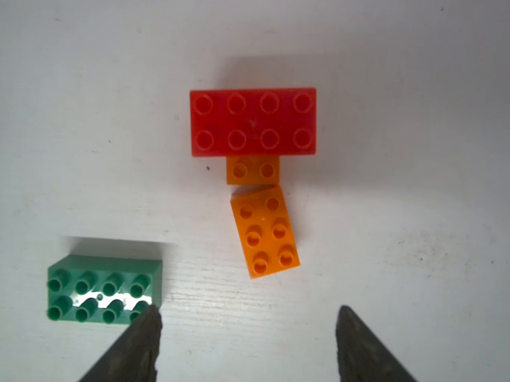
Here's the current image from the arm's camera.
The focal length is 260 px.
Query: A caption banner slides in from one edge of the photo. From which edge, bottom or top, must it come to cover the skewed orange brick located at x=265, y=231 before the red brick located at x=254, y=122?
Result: bottom
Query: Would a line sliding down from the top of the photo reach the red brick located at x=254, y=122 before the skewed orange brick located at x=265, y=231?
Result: yes
